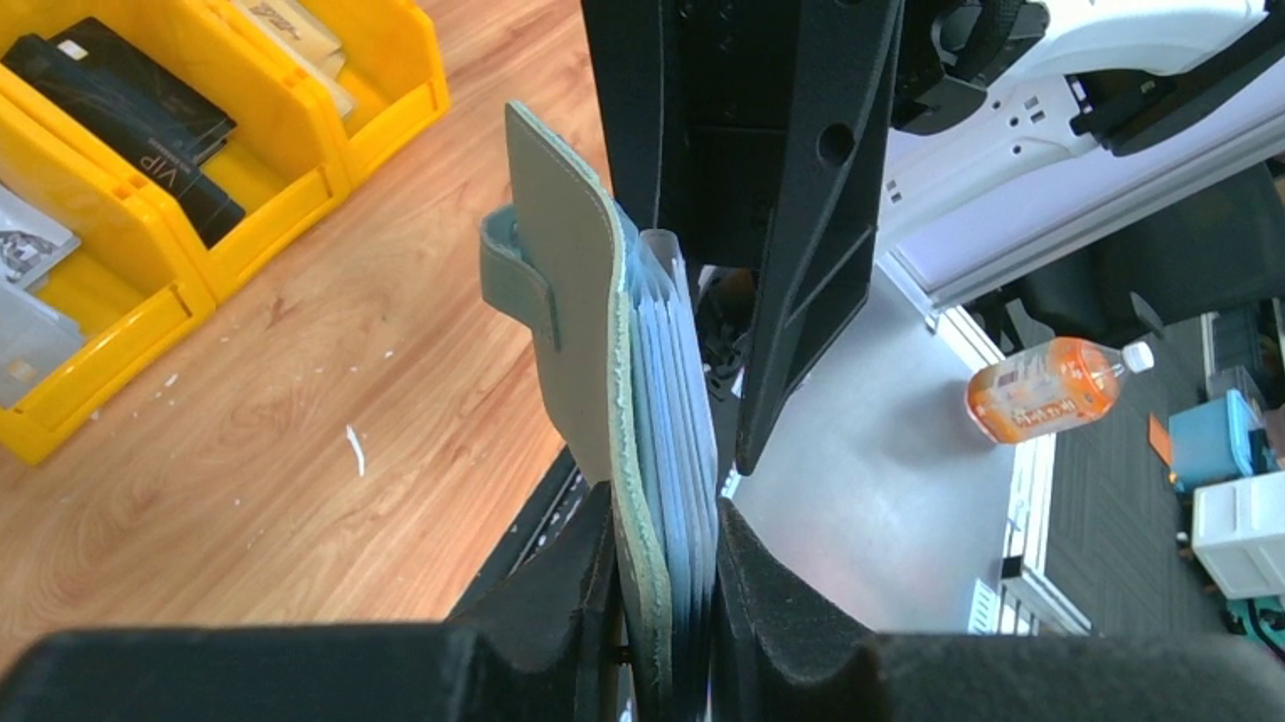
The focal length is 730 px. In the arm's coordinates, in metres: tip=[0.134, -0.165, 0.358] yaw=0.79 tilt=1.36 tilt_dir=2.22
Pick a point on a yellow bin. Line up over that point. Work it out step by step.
Yellow bin: pixel (128, 286)
Spot straight below the gripper: (324, 654)
Error right in the image: about -0.147 m
Error up in the image: about 0.184 m
Image right, in the arm's axes = (cos(yaw), sin(yaw)) = (cos(0.79), sin(0.79)) = (0.704, 0.710)
Image up, in the arm's axes = (-sin(yaw), cos(yaw)) = (-0.710, 0.704)
Move = error right * image right + error up * image up = -0.147 * (0.704, 0.710) + 0.184 * (-0.710, 0.704) = (-0.234, 0.025) m
Target = tip + move = (0.134, -0.165) + (-0.234, 0.025) = (-0.100, -0.140) m
Length of the move = sqrt((-0.234)^2 + 0.025^2) = 0.235 m
Lined up before moving (within 0.02 m)? 0.235 >= 0.02, so no
